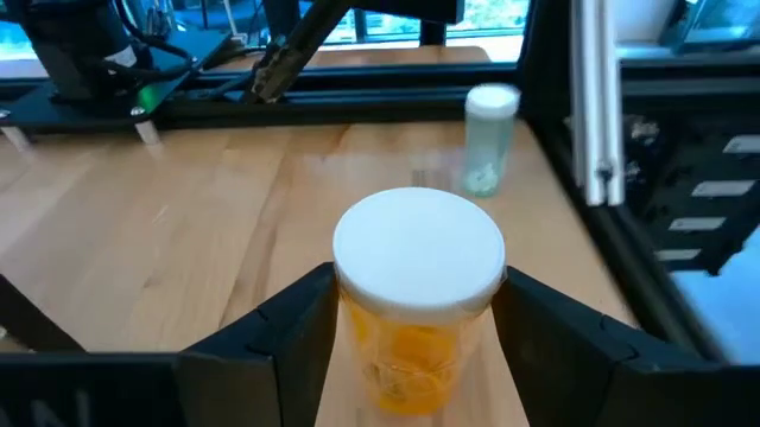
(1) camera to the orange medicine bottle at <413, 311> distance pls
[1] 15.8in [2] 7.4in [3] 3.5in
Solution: [3]
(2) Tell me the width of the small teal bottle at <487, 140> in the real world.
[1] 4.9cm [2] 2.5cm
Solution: [2]
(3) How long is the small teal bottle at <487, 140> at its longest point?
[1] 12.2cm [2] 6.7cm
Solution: [2]
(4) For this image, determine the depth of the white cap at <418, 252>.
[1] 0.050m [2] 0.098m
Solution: [2]
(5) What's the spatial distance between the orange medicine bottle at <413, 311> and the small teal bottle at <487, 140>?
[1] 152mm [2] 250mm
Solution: [1]
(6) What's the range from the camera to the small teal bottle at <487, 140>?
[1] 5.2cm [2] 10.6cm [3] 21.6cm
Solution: [3]
